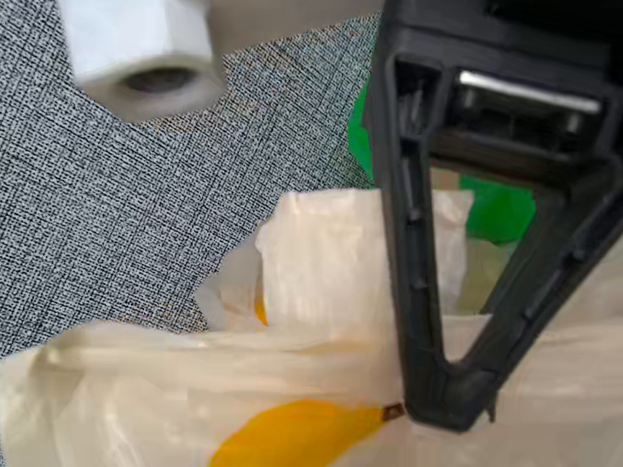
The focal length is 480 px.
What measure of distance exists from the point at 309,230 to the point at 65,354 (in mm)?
62

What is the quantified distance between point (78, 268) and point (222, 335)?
18.85 inches

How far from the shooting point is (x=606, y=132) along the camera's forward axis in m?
0.099

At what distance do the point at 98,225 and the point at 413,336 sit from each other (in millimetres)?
491

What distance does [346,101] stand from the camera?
24.84 inches

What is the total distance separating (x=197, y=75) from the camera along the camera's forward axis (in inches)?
4.91

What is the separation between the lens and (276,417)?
10.9cm

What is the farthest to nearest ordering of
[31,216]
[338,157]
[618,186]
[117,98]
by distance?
1. [338,157]
2. [31,216]
3. [117,98]
4. [618,186]

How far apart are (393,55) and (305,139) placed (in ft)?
1.699

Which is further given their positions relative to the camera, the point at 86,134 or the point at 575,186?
the point at 86,134

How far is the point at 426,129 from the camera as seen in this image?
0.347 ft

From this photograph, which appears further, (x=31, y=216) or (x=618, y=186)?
(x=31, y=216)

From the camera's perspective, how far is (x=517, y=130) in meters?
0.107

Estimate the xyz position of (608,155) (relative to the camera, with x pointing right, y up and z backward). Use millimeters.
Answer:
(59, 14, -100)

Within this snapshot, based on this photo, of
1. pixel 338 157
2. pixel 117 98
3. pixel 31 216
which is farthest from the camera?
pixel 338 157

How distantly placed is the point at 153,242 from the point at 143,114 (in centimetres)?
45.2

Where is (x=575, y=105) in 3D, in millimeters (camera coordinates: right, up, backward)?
(51, 22, -98)

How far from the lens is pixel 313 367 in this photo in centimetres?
11.2

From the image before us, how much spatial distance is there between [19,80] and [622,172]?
519 mm

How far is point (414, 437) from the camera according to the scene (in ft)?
0.402

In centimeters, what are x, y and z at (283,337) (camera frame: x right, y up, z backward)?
(-0.7, -2.4, -11.3)

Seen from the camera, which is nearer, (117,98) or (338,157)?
(117,98)

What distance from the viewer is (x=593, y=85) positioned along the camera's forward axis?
9.8 centimetres
